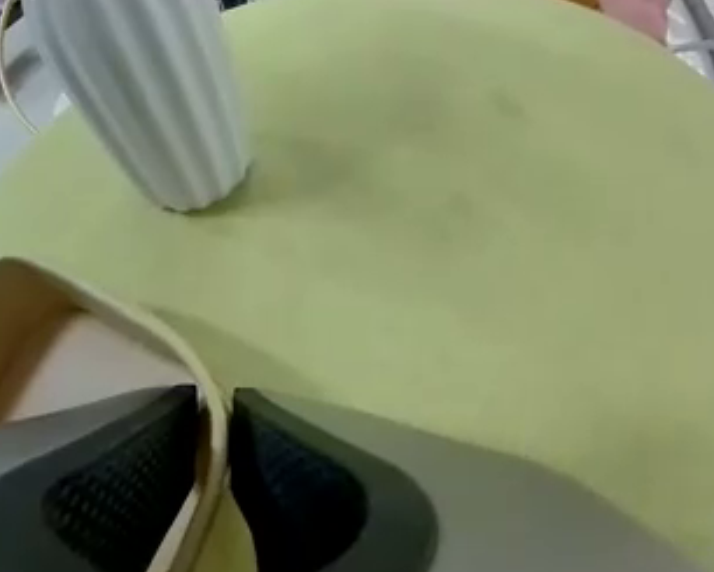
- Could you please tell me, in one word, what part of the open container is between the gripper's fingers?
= Rim
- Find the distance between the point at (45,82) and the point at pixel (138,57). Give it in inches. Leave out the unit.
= 78.3
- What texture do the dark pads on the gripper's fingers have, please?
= Small raised bumps in a grid
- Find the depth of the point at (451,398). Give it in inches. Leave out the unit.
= 5.0
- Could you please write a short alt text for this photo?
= A gripper holds the rim of an open container over a rounded green surface, near a white ribbed object.
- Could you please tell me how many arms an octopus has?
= Eight arms
